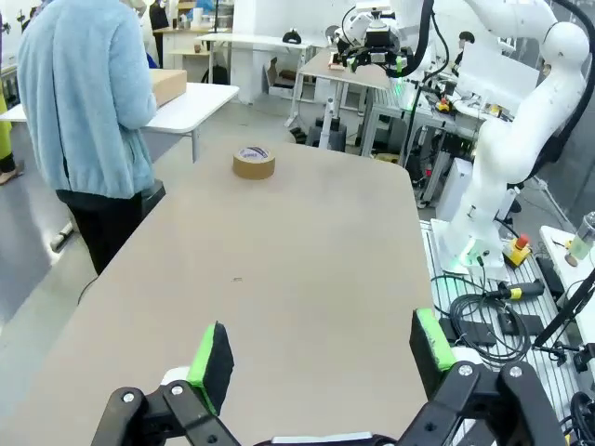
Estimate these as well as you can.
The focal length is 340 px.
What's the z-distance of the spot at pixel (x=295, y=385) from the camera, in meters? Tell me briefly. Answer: Close to 0.431 m.
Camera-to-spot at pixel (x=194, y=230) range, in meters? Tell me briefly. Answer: I'd estimate 0.659 m.
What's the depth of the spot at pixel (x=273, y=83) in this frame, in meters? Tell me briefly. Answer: 4.544 m.
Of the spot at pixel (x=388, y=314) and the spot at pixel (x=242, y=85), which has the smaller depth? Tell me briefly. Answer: That's the spot at pixel (x=388, y=314).
